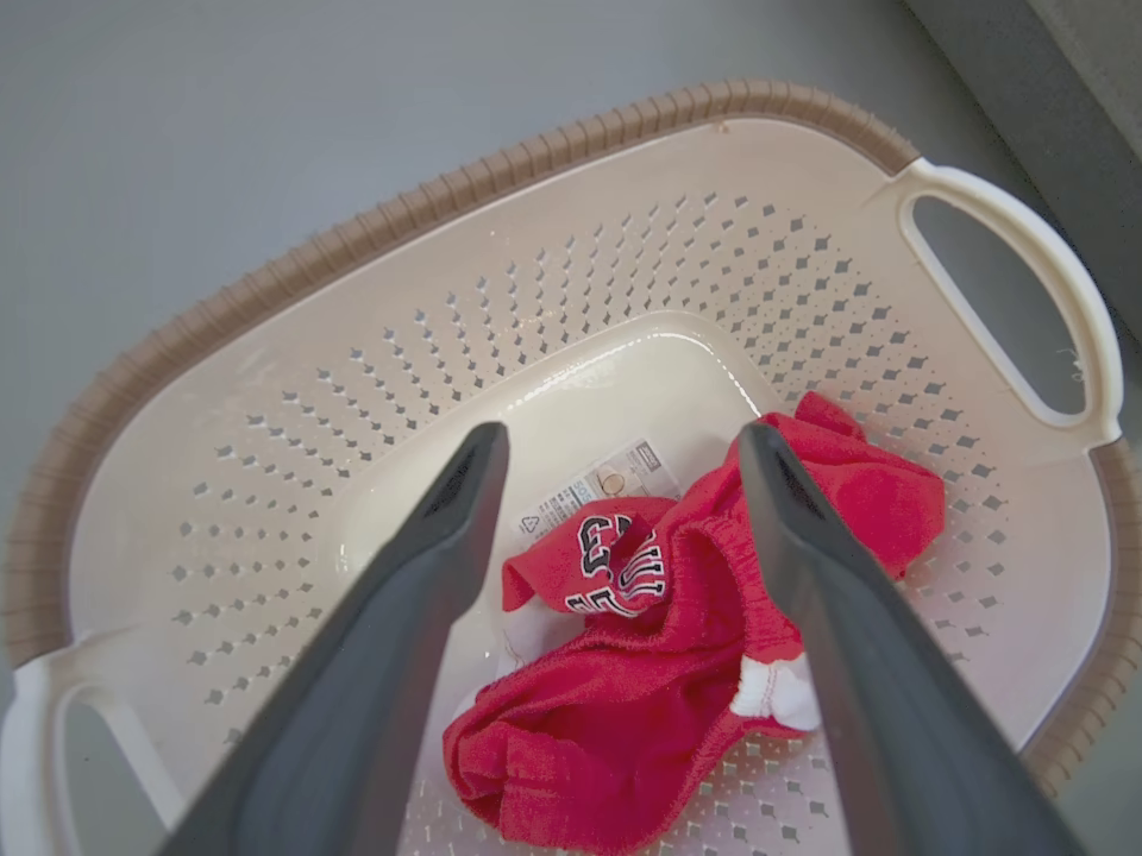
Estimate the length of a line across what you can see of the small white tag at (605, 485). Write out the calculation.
True span ≈ 7.7 cm
Opposite edges: (525, 511), (665, 467)
Span in pixels = √((665 − 525)² + (511 − 467)²) = 147 px
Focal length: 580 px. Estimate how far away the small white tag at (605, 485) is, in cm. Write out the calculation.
Distance from the camera = focal length × true span / span in pixels = 580 × 7.7 / 147 = 30.4 cm
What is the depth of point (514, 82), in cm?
34.8
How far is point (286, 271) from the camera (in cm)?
13.3
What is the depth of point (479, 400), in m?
0.271
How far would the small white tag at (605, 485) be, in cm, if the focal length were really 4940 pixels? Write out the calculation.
Distance from the camera = focal length × true span / span in pixels = 4940 × 7.7 / 147 = 258.8 cm
